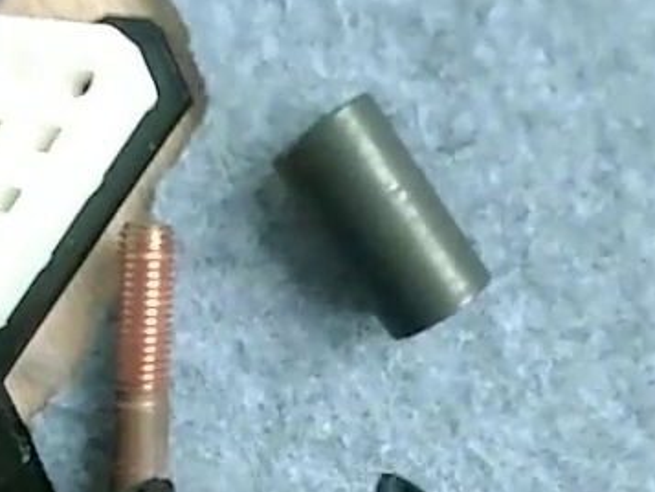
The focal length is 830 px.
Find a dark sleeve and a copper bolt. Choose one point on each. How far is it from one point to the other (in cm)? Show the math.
Dark sleeve: at (384, 217), depth ≈ 12.0 cm
Copper bolt: at (142, 347), depth ≈ 13.5 cm
Gap across the image ≈ 4.1 cm
Depth gap = 13.5 - 12.0 = 1.5 cm
Total distance = sqrt(gap across the image^2 + depth gap^2) = sqrt(4.1^2 + 1.5^2) = 4.4 cm
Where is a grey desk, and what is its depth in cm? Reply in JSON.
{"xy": [606, 109], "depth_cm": 12.8}
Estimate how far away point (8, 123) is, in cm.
12.4
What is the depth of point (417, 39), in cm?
12.9
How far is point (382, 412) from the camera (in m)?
0.140
